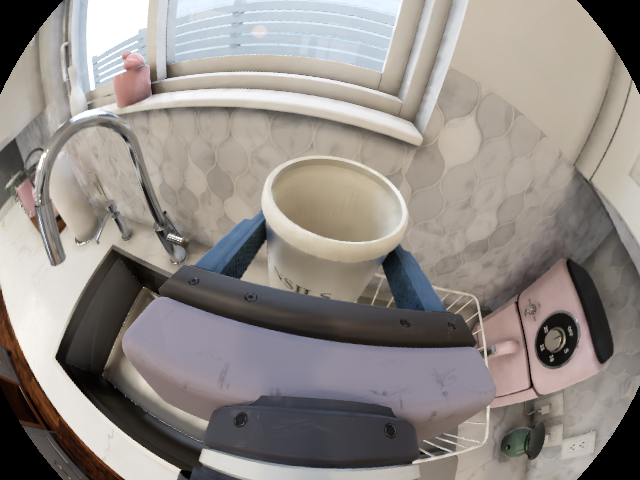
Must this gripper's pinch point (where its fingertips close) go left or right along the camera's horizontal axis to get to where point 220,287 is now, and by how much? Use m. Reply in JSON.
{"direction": "left", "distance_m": 0.044}

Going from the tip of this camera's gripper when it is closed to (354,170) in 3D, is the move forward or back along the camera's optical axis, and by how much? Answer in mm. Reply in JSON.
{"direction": "back", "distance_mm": 19}

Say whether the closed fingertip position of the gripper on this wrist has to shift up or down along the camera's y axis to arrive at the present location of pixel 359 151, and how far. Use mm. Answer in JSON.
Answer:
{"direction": "up", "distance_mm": 108}

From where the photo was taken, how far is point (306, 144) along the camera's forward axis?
272 millimetres

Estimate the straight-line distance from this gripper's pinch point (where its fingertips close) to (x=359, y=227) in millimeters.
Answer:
37

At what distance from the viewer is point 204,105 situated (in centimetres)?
22.7

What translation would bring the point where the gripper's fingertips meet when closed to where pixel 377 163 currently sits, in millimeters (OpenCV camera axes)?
(72, -94, 65)

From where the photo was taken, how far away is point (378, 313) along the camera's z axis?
7.6cm

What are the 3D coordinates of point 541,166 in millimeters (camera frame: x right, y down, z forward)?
(351, -117, 188)

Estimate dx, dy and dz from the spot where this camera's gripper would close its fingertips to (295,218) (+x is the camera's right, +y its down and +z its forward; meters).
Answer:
(-0.033, -0.011, 0.015)

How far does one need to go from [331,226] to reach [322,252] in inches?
5.07

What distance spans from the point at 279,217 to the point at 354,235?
12.8 cm

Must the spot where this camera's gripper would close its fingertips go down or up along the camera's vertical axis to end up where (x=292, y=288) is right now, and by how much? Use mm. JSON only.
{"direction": "down", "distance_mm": 50}

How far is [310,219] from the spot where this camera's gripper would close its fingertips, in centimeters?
3.5

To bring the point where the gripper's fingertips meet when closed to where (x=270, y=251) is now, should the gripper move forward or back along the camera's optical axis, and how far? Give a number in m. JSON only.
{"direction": "back", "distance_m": 0.045}

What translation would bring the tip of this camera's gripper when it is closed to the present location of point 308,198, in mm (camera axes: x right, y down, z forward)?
(-19, -30, 3)

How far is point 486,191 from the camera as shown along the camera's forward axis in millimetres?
255

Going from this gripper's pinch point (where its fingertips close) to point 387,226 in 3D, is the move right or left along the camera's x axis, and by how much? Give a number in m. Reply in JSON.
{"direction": "right", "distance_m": 0.050}

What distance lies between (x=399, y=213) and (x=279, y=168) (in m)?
0.101

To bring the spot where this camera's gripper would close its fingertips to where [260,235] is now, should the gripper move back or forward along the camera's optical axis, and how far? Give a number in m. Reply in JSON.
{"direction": "back", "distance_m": 0.045}
